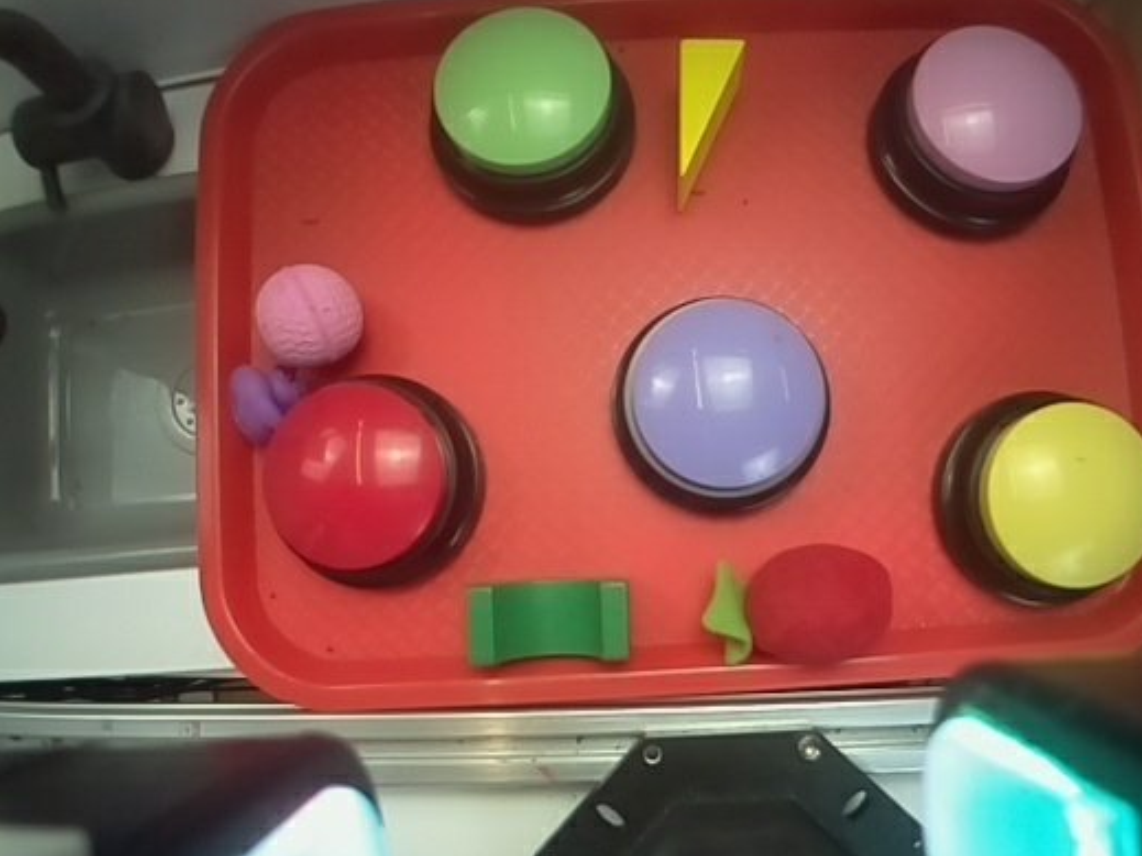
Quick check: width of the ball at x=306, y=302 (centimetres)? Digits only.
4.0
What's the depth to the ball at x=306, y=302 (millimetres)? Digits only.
274
